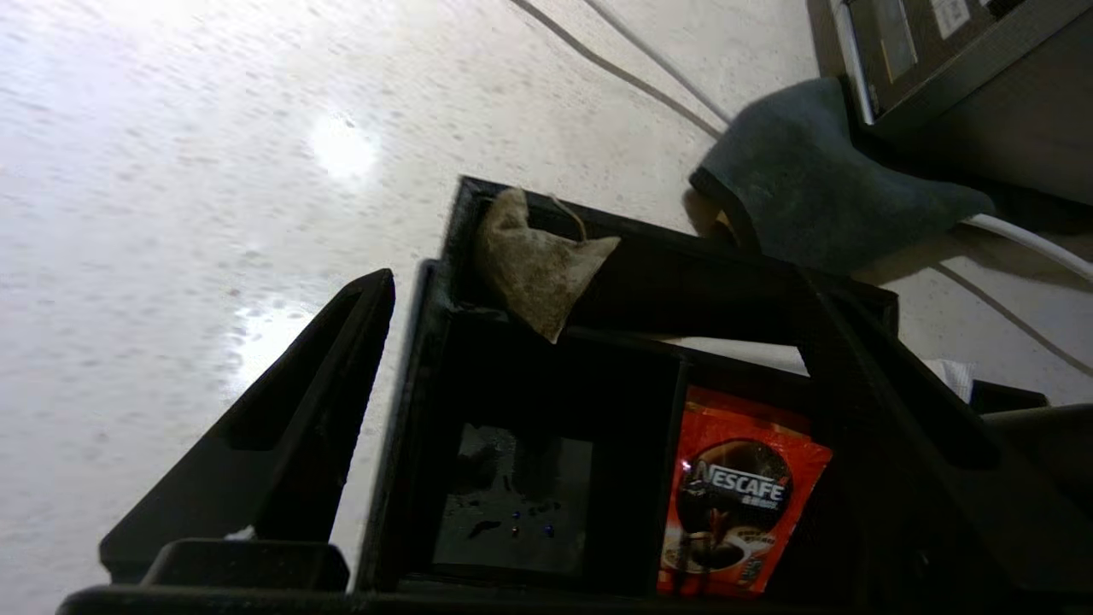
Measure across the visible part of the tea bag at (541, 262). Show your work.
True size ≈ 3.6 cm
Edges: (480, 223), (585, 290)
Size in the image = √((585 − 480)² + (290 − 223)²) = 125 px
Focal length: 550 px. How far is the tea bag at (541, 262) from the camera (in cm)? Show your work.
Distance = focal length × true size / size in the image = 550 × 3.6 / 125 = 15.8 cm
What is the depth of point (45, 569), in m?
0.178
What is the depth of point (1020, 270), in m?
0.356
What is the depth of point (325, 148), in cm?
25.3
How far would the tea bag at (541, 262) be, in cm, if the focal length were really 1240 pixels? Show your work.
Distance = focal length × true size / size in the image = 1240 × 3.6 / 125 = 35.7 cm
